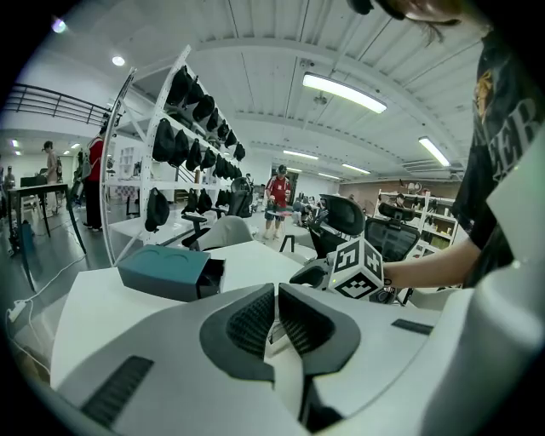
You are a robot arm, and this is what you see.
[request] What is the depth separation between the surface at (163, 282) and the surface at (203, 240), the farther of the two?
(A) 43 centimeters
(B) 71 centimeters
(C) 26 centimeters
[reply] B
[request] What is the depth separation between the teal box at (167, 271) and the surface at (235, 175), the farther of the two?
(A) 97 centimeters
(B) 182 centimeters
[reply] B
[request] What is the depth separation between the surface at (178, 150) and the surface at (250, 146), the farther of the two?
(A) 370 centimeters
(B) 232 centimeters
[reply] A
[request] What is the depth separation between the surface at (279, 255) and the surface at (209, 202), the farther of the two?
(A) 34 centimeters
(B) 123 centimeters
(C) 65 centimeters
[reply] C
